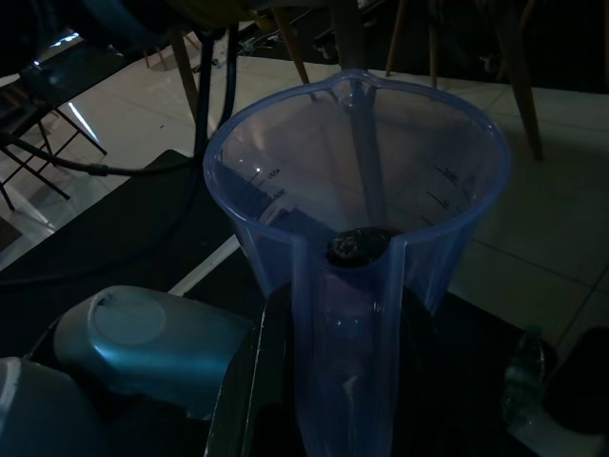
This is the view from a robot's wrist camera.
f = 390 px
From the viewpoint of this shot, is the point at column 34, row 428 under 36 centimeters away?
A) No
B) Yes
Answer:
B)
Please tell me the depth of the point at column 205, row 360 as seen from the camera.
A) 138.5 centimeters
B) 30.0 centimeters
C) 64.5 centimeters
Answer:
B)
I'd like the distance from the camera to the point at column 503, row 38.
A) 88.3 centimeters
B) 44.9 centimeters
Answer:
A)
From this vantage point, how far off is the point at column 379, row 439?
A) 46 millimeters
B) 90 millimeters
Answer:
B)
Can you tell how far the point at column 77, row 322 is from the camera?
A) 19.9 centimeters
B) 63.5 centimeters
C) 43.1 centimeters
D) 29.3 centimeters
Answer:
D)
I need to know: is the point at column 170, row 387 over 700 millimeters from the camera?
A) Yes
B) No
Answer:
B)
